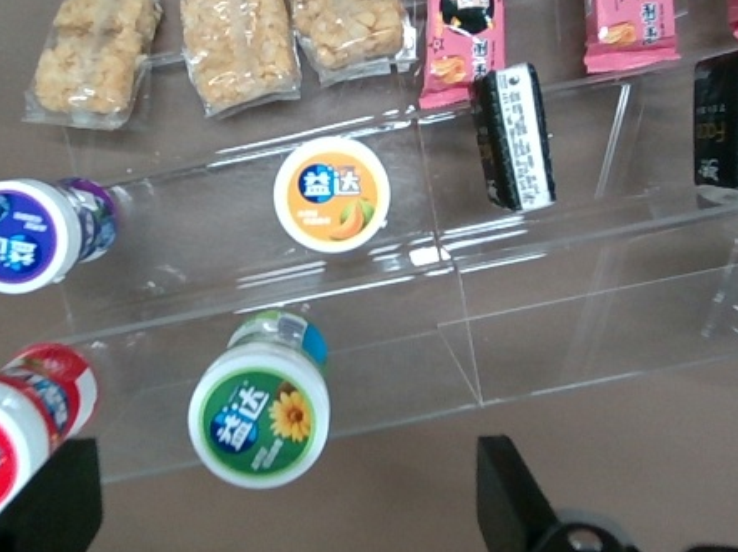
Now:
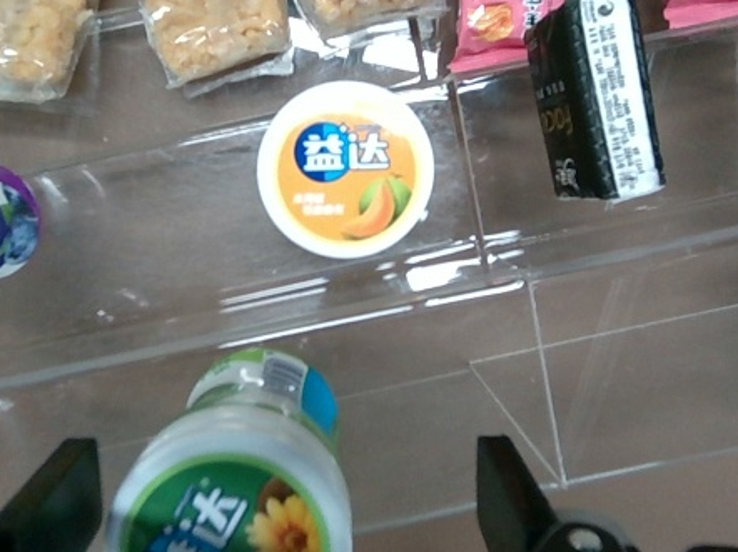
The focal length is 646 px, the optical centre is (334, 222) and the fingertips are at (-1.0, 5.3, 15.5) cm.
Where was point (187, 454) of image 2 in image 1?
[235, 368]
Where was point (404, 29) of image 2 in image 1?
[386, 68]
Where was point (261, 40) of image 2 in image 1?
[275, 82]
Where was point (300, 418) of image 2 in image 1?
[301, 351]
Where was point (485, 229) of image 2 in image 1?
[440, 225]
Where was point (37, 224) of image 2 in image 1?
[115, 221]
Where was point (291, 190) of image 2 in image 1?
[295, 208]
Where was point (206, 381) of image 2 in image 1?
[240, 331]
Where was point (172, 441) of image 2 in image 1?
[226, 361]
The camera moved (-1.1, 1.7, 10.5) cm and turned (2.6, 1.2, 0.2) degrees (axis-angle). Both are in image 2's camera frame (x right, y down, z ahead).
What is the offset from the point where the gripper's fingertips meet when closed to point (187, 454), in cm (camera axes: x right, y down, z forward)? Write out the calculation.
In image 1: (235, 368)
Lens distortion: small
With the camera's turn undone = (235, 368) rotated by (-2.6, -1.2, -0.2) degrees = (220, 400)
Shift in y = 400 - 454 = -54 px
Pixels from centre = 400 - 222 = 178 px
Depth = (focal length · move down - pixels from centre · move ahead) / shift = (646 · 1.7 - 178 · 10.5) / (-54) = (1098.2 - 1869) / (-54) = -770.8 / (-54) = 14.3 cm
Right of the camera = (x - centre x) · depth / focal length = (187 - 334) · 14.3 / 646 = -3.3 cm
Down from the camera = (y - centre y) · depth / focal length = (454 - 222) · 14.3 / 646 = 5.1 cm
From the fingertips = (right, down, depth) - fingertips = (-3.3, 5.1, 14.3) - (-1.0, 5.3, 15.5) = (-2.3, -0.2, -1.2) cm
Between the fingers? maybe
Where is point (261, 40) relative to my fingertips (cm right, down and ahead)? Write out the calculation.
In image 1: (275, 82)
Lens distortion: small
With the camera's turn undone = (275, 82) rotated by (-2.6, -1.2, -0.2) degrees = (261, 112)
Shift in y = 112 - 40 = 72 px
Pixels from centre = 112 - 222 = -110 px
Depth = (focal length · move down - pixels from centre · move ahead) / shift = (646 · 1.7 - (-110) · 10.5) / 72 = (1098.2 - (-1155)) / 72 = 2253.2 / 72 = 31.3 cm
Right of the camera = (x - centre x) · depth / focal length = (261 - 334) · 31.3 / 646 = -3.5 cm
Down from the camera = (y - centre y) · depth / focal length = (40 - 222) · 31.3 / 646 = -8.8 cm
From the fingertips = (right, down, depth) - fingertips = (-3.5, -8.8, 31.3) - (-1.0, 5.3, 15.5) = (-2.5, -14.1, 15.8) cm
Between the fingers? no
